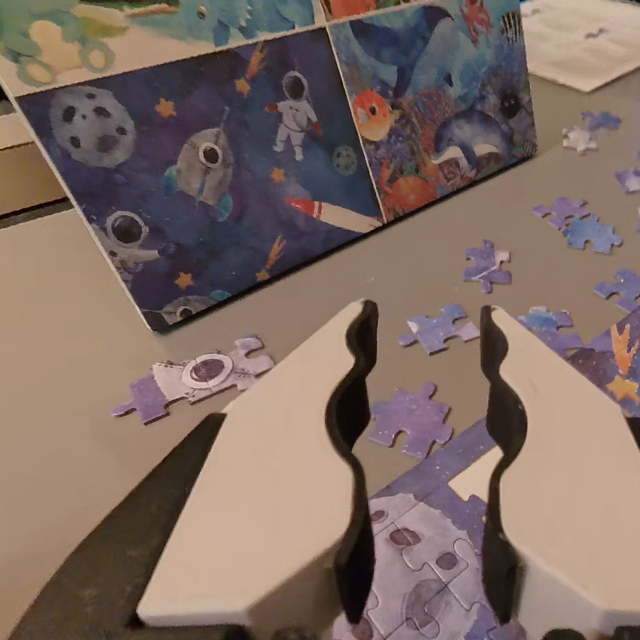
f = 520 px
Of the spot at pixel (558,535) and the spot at pixel (268,15), the lower depth value goes to the spot at pixel (558,535).
From the lens, the porthole @ (196,376) is about 0.266 metres away.
Along the camera's viewing axis, the spot at pixel (540,598) is 0.061 metres out.
The extra depth of the spot at pixel (102,363) over the spot at pixel (74,586) is 0.211 metres.
Relative to the camera, the spot at pixel (216,146) sits at a depth of 0.285 metres.
The spot at pixel (107,409) lies at roughly 0.261 metres from the camera.
